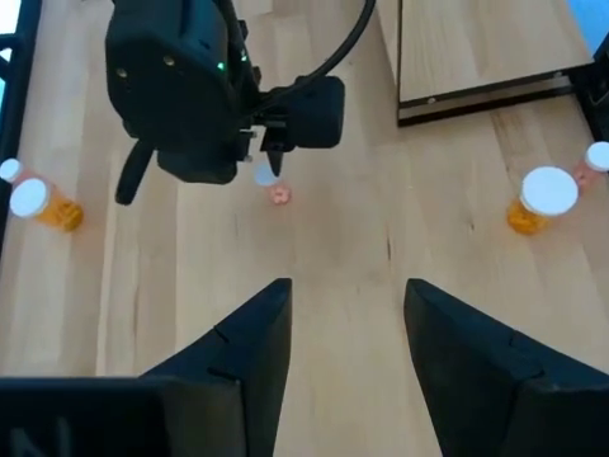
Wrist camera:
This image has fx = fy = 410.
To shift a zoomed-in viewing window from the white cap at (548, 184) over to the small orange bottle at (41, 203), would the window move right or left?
left

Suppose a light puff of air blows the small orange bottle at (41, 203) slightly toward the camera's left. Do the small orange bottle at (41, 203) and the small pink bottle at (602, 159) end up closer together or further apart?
further apart

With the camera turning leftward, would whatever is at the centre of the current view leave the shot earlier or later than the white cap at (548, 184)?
later

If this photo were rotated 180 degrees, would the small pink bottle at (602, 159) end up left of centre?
yes

